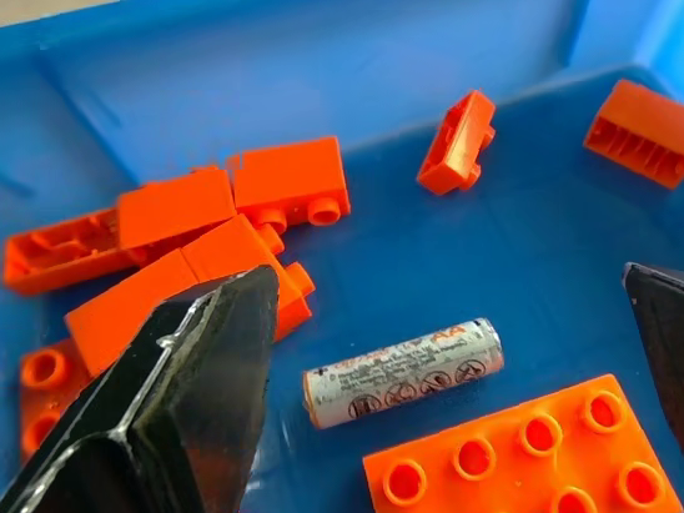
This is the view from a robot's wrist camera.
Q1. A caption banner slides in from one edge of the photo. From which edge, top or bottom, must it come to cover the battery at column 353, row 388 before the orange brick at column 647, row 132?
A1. bottom

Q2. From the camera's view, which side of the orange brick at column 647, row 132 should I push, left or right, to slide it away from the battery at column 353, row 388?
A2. left

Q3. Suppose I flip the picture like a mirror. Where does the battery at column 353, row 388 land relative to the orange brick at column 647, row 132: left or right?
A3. right

